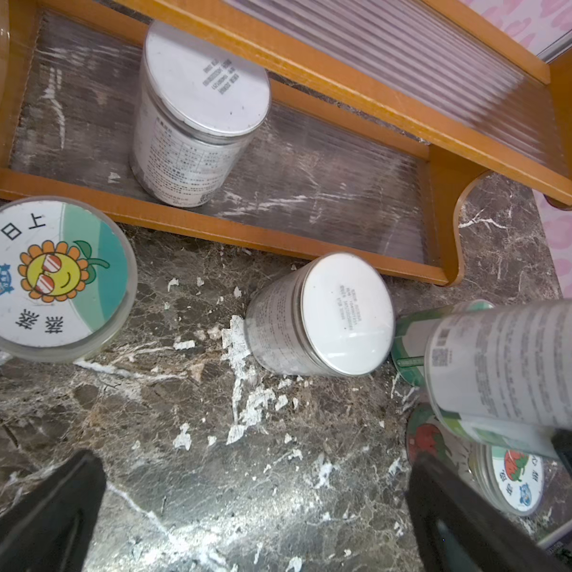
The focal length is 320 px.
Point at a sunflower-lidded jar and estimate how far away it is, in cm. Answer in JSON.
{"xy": [45, 267], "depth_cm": 16.8}
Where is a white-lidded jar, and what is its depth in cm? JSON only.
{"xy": [204, 90], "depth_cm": 19.6}
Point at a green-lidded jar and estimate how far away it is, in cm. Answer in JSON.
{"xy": [417, 324], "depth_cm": 34.7}
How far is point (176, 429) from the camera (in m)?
0.257
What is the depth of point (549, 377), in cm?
15.9
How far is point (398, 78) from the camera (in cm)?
21.6
